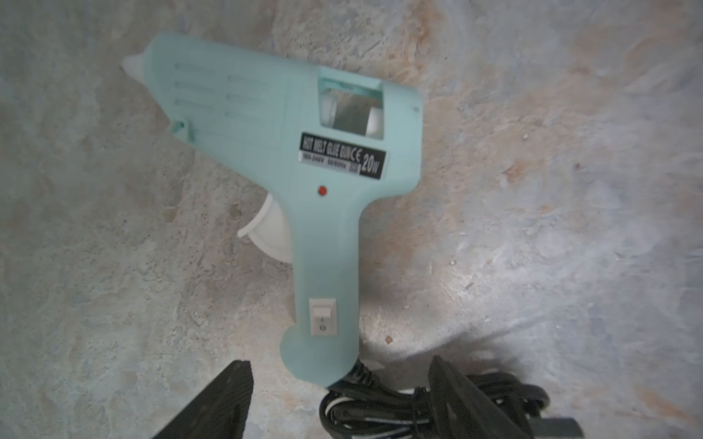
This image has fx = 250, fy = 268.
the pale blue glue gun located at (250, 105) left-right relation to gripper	left
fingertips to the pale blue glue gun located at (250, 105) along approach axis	2.9 cm
